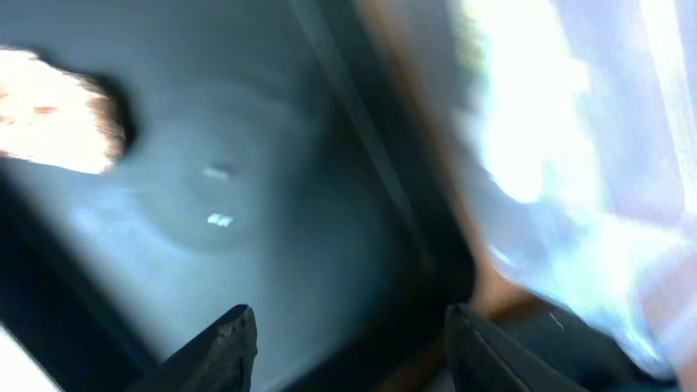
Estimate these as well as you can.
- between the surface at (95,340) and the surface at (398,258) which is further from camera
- the surface at (398,258)
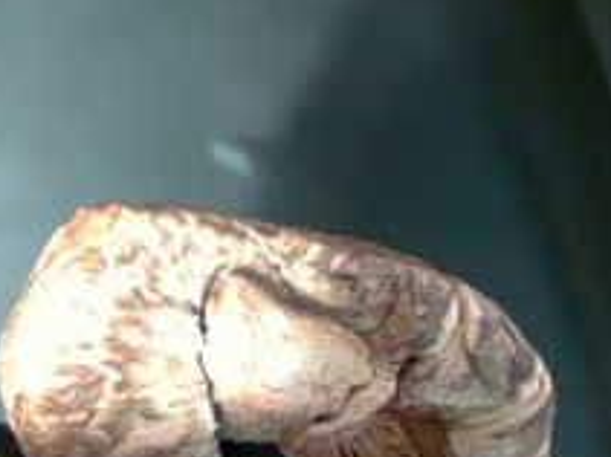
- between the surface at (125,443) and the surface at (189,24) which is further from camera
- the surface at (189,24)
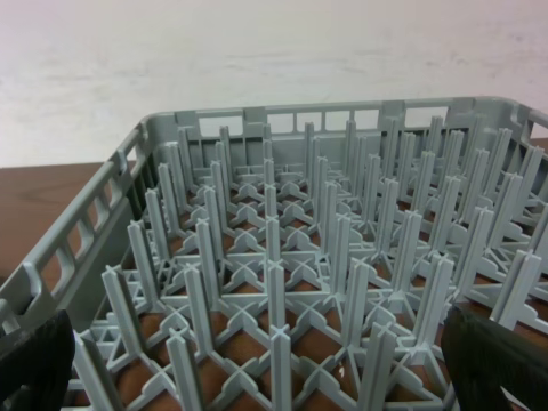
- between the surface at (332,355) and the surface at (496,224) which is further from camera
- the surface at (496,224)
